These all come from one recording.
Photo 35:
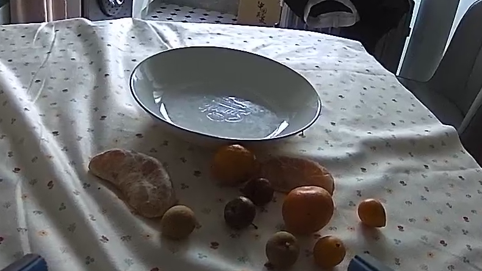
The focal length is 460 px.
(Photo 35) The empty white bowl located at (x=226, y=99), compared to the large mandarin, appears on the left side in the image.
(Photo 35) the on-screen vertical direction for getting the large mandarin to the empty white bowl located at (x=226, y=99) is up
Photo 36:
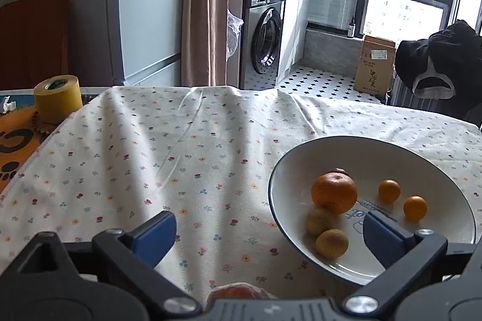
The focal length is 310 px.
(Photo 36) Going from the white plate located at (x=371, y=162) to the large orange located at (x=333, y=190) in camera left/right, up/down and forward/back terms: 0.059 meters left, 0.021 meters down and 0.071 meters back.
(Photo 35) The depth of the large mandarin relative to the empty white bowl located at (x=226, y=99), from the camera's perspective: closer.
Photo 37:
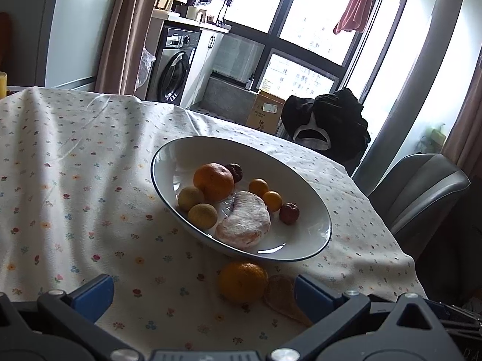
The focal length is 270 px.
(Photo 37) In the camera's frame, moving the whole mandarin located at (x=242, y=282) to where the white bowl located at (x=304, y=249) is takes 0.071 meters right, 0.016 meters up and 0.057 meters forward.
